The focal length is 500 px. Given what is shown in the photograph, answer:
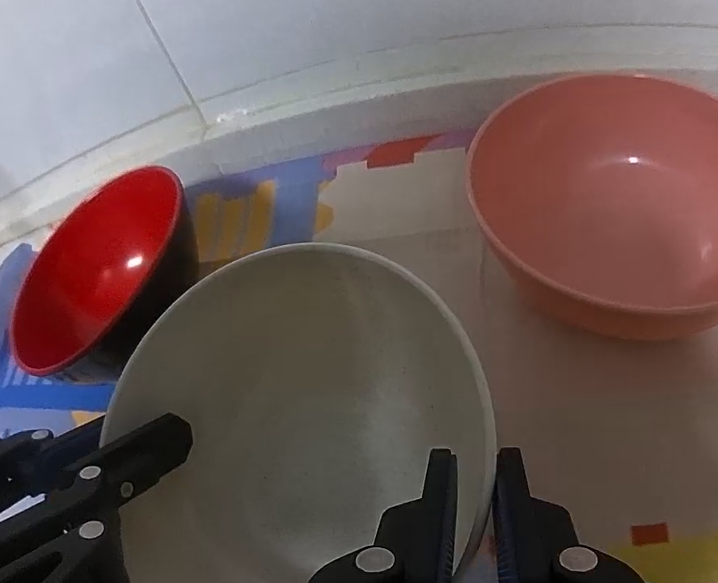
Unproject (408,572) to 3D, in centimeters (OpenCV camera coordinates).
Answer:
(0.6, 4.5, 7.2)

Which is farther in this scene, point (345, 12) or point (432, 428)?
point (345, 12)

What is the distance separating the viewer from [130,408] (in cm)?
14.5

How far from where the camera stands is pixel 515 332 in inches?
7.09

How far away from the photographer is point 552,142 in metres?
0.189

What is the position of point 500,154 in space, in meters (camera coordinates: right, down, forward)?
(0.052, -0.053, 0.181)

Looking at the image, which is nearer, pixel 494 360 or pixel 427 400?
pixel 427 400

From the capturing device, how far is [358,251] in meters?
0.135

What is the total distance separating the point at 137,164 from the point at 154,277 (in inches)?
5.83

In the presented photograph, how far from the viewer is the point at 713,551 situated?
111 mm

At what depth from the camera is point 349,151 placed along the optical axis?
26.1 centimetres

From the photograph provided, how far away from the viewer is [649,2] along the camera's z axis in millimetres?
178

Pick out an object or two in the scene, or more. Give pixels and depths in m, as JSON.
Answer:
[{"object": "bowl", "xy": [304, 411], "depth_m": 0.160}]

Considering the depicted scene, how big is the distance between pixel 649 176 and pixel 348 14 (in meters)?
0.158

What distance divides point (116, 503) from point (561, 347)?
0.156m

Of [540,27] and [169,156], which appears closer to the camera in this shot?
[540,27]

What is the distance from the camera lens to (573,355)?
0.167 m

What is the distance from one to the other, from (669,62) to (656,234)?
9.9 centimetres
